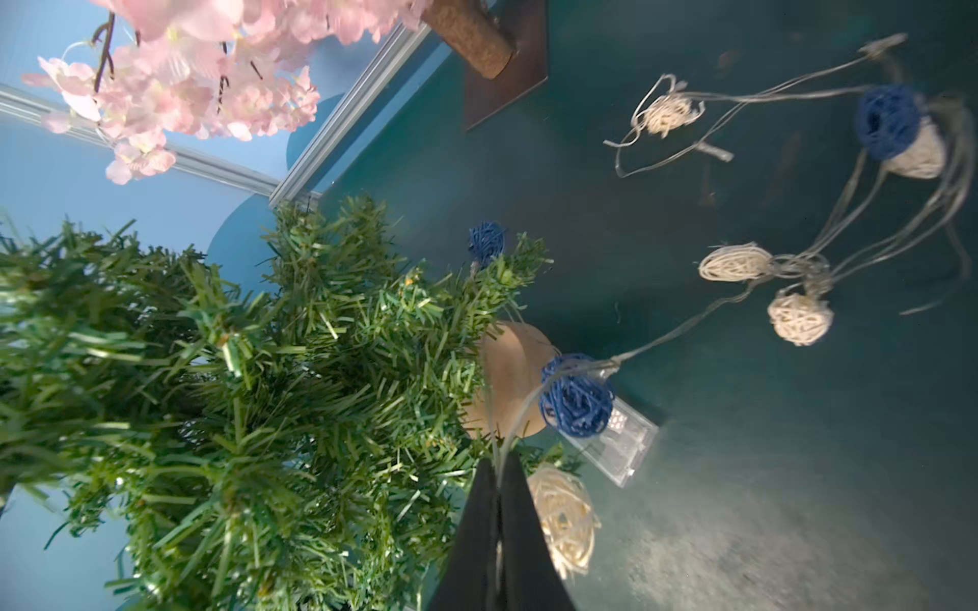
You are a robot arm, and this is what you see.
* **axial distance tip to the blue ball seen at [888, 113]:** 0.159 meters
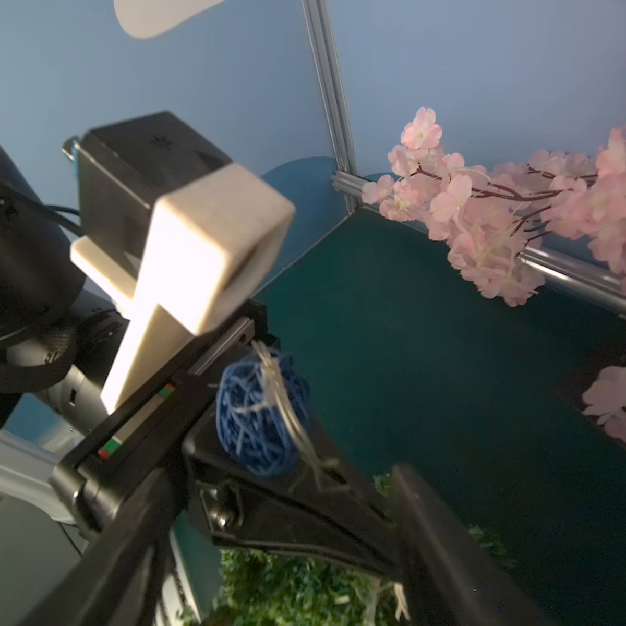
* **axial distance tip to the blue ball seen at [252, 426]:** 0.023 meters
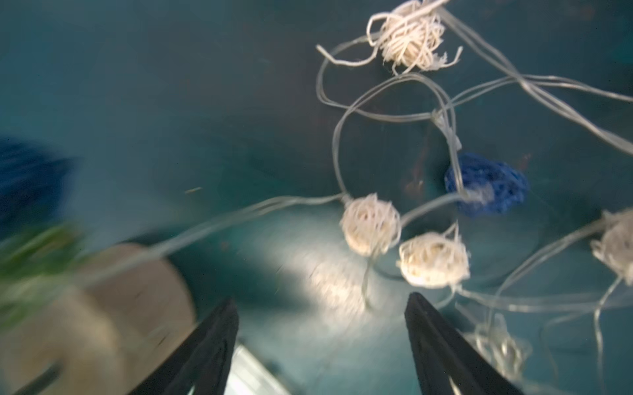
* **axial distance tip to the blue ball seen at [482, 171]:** 0.049 meters
